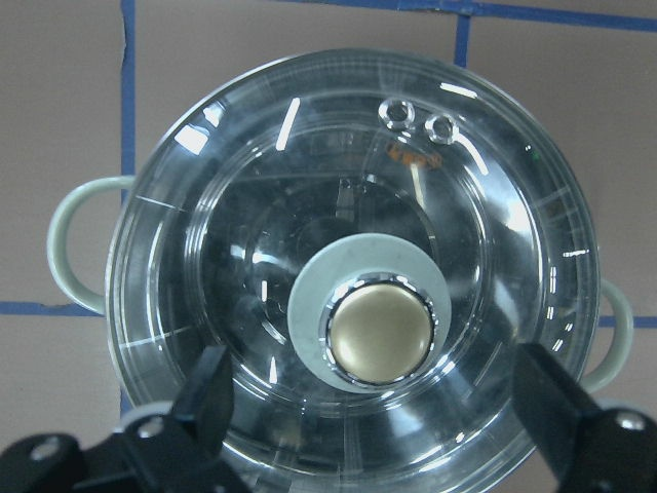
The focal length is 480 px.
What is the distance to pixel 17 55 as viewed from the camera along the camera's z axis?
0.333m

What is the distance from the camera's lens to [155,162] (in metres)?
0.222

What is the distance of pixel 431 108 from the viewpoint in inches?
9.11

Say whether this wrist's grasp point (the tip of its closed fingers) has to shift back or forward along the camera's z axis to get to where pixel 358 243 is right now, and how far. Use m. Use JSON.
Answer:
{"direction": "forward", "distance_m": 0.040}

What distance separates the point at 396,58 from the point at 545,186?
9.5 centimetres

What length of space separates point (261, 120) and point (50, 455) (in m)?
0.179

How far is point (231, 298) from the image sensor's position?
30.3 cm

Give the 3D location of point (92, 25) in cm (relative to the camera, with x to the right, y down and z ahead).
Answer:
(-17.0, -15.4, 33.4)

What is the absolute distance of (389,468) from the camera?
0.263 metres

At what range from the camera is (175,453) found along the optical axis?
92 millimetres

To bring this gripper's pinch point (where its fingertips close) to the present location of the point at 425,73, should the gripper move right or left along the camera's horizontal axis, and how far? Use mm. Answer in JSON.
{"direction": "right", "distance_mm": 29}

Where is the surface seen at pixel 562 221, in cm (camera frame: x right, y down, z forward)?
(11.1, -1.2, 23.7)

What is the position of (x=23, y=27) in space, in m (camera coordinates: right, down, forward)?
(-0.218, -0.151, 0.331)

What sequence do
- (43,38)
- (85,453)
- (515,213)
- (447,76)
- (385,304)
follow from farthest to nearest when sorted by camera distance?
(43,38) > (515,213) > (447,76) > (385,304) > (85,453)

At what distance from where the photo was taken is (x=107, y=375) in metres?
0.367

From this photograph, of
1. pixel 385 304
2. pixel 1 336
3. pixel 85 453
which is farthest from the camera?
pixel 1 336

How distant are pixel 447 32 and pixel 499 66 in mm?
47

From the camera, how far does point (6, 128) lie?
33.9 centimetres

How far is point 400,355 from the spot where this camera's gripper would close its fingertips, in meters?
0.024

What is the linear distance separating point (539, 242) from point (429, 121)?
0.275ft

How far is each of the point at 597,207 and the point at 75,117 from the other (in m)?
0.398

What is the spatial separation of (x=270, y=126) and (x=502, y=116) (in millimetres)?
113

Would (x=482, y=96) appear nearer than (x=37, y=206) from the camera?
Yes

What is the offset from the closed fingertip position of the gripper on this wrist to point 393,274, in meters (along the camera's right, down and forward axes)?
(0.010, -0.027, 0.023)

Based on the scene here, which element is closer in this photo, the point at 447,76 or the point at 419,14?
the point at 447,76

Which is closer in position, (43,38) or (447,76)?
(447,76)

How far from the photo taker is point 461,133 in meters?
0.237
